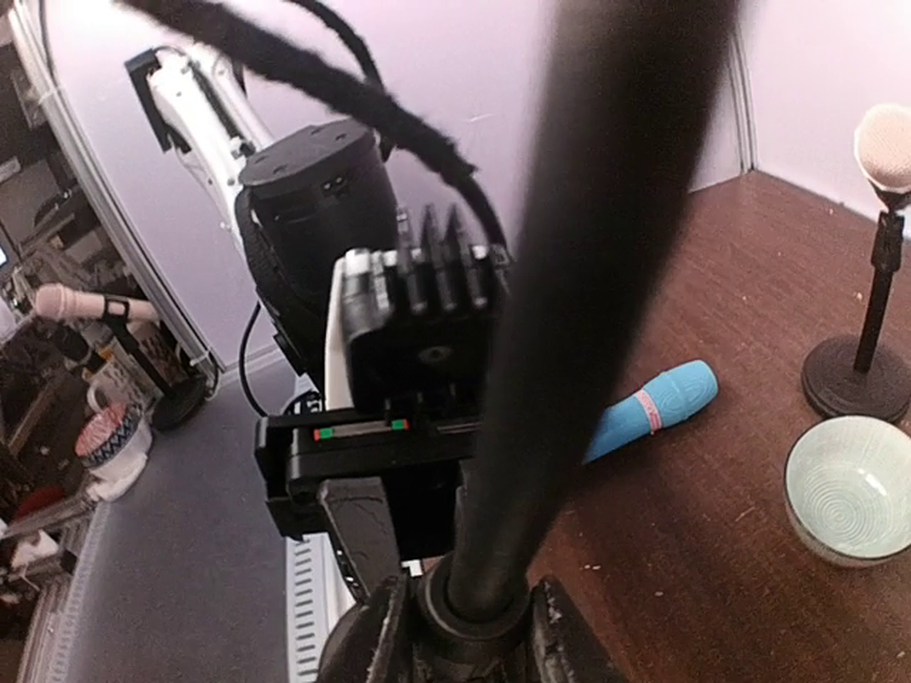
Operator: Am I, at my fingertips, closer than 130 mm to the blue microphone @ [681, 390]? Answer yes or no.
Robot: no
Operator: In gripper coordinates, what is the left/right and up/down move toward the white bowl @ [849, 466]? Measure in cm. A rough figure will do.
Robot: 27 cm to the right and 10 cm down
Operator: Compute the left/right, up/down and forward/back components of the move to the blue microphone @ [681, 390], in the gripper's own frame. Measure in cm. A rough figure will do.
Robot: 18 cm to the right, 10 cm down and 26 cm forward
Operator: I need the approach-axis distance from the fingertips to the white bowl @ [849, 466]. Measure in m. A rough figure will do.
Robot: approx. 0.14 m
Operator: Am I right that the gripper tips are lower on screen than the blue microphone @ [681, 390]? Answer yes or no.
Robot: yes
